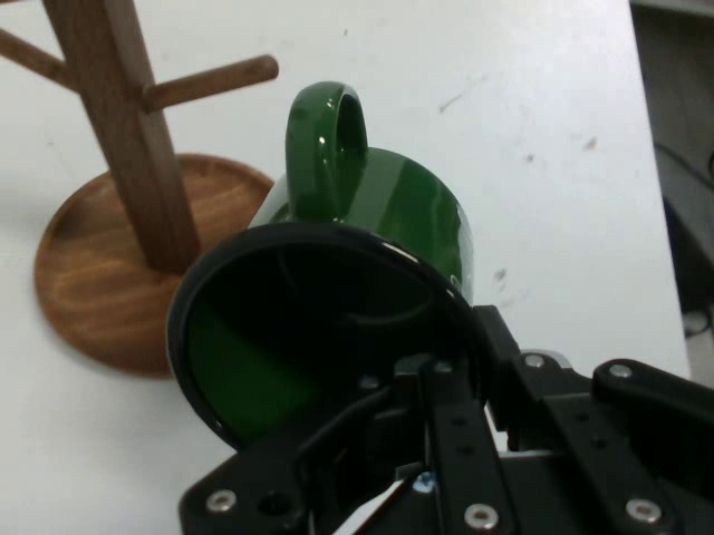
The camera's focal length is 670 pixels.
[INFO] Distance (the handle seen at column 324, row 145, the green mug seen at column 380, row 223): 24 millimetres.
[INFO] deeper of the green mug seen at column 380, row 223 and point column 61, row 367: Point column 61, row 367.
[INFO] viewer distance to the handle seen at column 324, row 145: 167 millimetres.
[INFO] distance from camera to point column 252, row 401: 208 millimetres.
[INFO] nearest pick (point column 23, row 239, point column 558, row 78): Point column 23, row 239.
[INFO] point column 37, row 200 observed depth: 422 millimetres.
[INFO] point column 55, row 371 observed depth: 364 millimetres.
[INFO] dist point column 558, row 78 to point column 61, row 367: 397 millimetres.
